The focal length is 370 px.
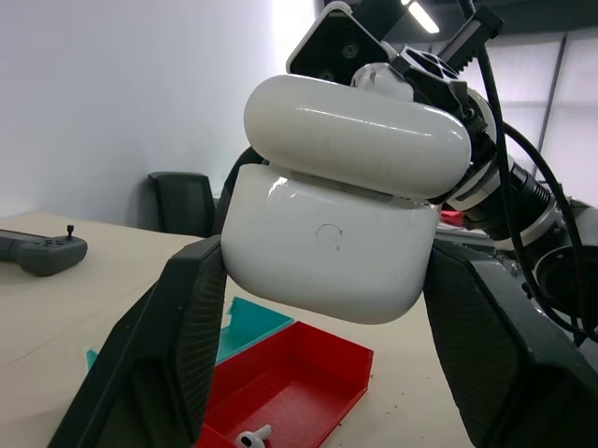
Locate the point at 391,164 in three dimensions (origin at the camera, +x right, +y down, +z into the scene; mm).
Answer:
(20, -13, 81)

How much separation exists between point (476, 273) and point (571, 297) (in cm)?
26.5

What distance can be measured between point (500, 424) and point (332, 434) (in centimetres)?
24.7

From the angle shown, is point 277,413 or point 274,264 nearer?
point 274,264

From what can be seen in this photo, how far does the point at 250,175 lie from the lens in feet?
0.300

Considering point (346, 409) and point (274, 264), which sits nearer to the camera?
point (274, 264)

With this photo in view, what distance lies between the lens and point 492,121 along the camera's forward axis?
0.212 metres

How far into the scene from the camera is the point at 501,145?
0.692ft

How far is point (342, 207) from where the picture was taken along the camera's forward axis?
3.45 inches

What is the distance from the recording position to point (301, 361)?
1.153ft

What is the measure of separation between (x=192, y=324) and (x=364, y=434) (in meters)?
0.270

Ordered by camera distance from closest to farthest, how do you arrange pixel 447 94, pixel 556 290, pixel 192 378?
pixel 192 378 → pixel 447 94 → pixel 556 290

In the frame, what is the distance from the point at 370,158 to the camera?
0.081m

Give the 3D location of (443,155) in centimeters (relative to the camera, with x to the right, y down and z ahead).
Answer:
(3.1, -1.5, 7.8)

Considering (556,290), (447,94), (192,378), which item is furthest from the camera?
(556,290)

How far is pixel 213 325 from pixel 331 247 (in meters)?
0.032

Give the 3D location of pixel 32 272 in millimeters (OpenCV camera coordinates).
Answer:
(-382, 68, 527)

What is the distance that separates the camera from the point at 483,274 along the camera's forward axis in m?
0.071

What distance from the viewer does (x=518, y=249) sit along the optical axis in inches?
10.16

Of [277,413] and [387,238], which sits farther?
[277,413]

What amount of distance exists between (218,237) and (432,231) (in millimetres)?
54

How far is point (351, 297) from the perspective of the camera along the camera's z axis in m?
0.085
